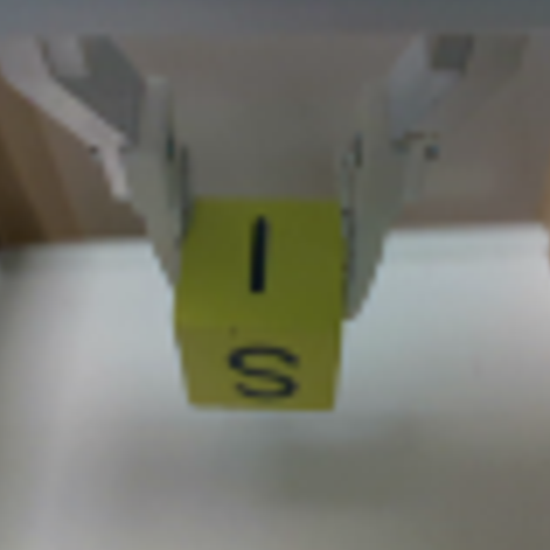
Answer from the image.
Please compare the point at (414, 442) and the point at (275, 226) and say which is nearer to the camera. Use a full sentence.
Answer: Out of the point at (414, 442) and the point at (275, 226), closest to the camera is the point at (275, 226).
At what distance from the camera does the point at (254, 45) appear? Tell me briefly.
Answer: The camera depth at the point at (254, 45) is 26.4 centimeters.
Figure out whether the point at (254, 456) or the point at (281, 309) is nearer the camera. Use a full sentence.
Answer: Between the point at (254, 456) and the point at (281, 309), the nearer to the camera turns out to be the point at (281, 309).
